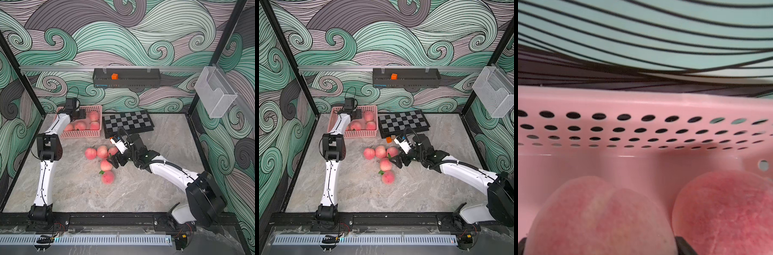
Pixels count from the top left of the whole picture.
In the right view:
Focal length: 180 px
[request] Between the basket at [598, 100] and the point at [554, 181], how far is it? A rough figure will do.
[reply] That's roughly 9cm.
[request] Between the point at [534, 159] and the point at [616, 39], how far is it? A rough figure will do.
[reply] That's roughly 11cm.
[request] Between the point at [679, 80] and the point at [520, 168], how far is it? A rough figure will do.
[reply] That's roughly 15cm.
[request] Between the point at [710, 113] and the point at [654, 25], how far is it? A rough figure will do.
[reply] That's roughly 6cm.
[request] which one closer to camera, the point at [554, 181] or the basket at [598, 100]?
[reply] Should be the basket at [598, 100].
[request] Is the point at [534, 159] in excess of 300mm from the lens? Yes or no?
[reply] No.
